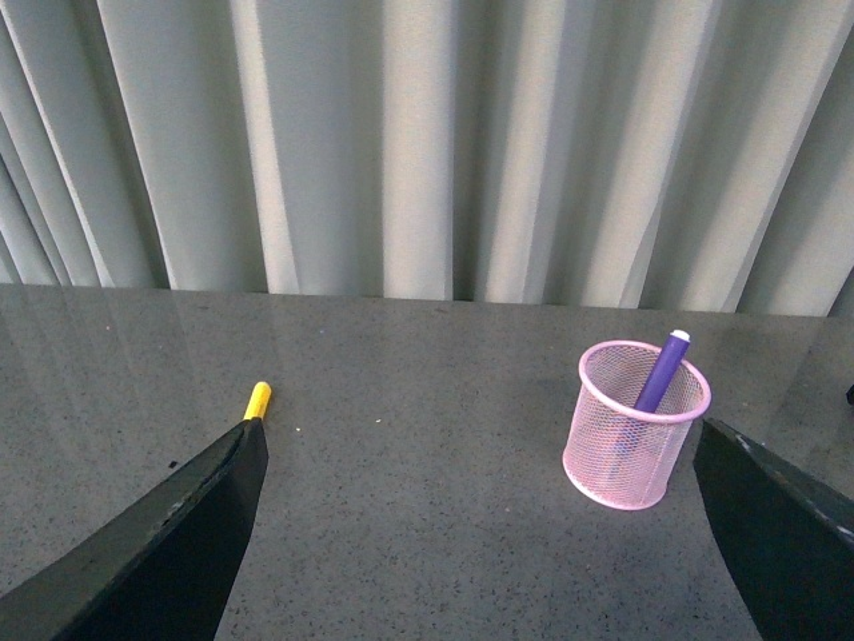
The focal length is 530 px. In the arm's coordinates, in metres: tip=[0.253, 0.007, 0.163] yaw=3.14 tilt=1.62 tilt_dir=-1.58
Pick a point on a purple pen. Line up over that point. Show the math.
Purple pen: at (677, 343)
Going straight down, the gripper lands: below the picture
Gap right in the picture ~ 0.178 m
Gap up in the picture ~ 0.254 m
Picture right, in the arm's axes = (cos(yaw), sin(yaw)) = (cos(3.14), sin(3.14)) = (-1.000, 0.002)
Picture up, in the arm's axes = (-sin(yaw), cos(yaw)) = (-0.002, -1.000)
Move = gap right * picture right + gap up * picture up = 0.178 * (-1.000, 0.002) + 0.254 * (-0.002, -1.000) = (-0.179, -0.254) m
Target = tip + move = (0.253, 0.007) + (-0.179, -0.254) = (0.074, -0.247) m
Distance to move = sqrt((-0.179)**2 + (-0.254)**2) = 0.311 m
Lined up already (within 0.02 m)? 0.311 >= 0.02, so no
